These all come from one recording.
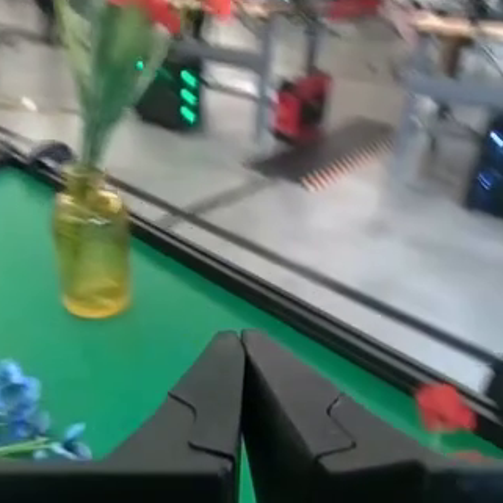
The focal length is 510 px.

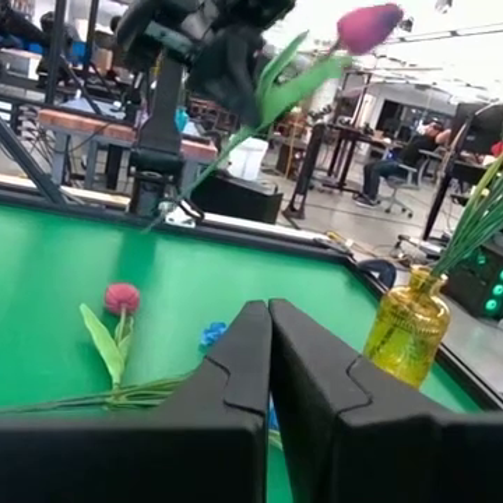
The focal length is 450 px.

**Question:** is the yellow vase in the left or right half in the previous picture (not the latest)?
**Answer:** left

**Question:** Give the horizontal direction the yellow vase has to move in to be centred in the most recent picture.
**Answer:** left

